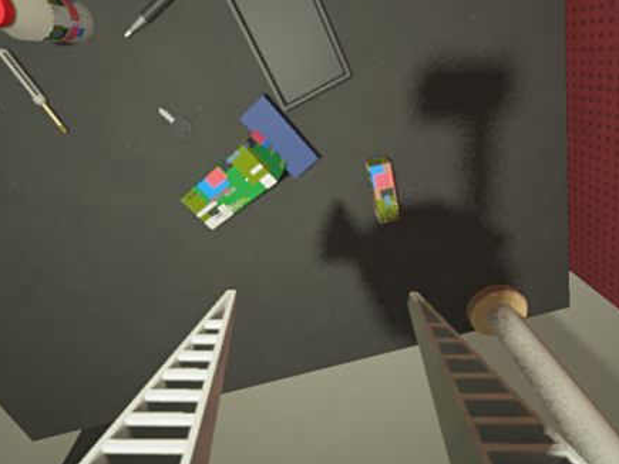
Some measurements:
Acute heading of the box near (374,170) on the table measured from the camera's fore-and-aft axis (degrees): 10 degrees
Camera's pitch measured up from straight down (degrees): 25 degrees
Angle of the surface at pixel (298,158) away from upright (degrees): 90 degrees
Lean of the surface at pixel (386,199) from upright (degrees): 90 degrees
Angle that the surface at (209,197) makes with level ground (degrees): 20 degrees
